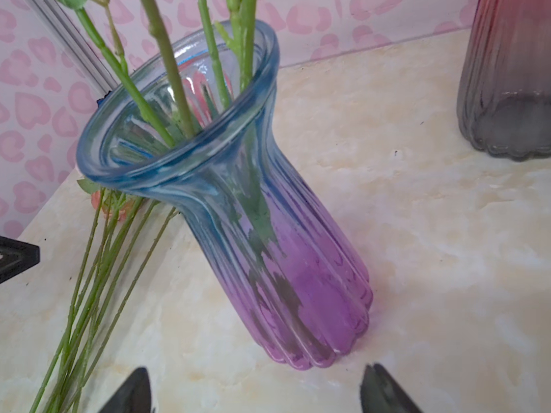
Answer: to be horizontally centred in the photo, the red vase at (537, 63) moves left.
On the horizontal axis of the image, the gripper is positioned relative to the purple vase at (289, 267) on the left.
The purple vase at (289, 267) is the target; the vertical direction the red vase at (537, 63) needs to travel in the image is down.
